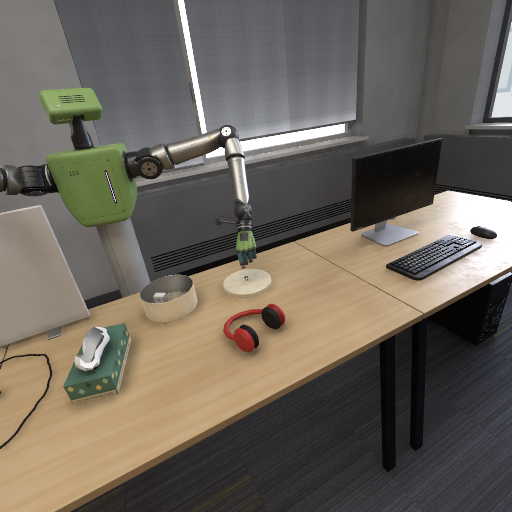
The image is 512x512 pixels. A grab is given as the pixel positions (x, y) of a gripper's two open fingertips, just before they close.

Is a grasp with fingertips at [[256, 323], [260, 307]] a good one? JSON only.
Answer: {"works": false, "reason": "misses"}

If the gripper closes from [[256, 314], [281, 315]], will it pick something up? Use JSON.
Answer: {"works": false, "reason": "slips"}

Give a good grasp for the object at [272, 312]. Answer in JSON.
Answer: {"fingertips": [[260, 319], [285, 310]]}

